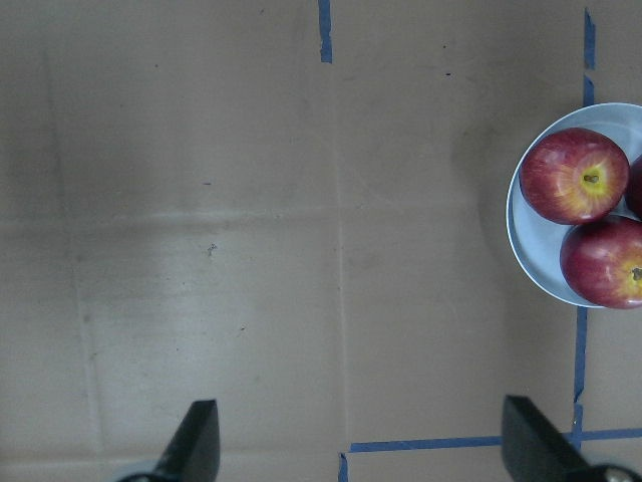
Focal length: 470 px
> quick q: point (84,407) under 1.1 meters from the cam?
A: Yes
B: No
A
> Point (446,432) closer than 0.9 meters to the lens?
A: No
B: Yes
B
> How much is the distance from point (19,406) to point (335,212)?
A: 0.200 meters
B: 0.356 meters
B
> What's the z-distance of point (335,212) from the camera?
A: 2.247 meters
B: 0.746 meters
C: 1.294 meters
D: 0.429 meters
D
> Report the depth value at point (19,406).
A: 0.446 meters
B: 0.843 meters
A
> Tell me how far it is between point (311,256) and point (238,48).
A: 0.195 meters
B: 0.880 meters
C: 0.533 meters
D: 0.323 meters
A
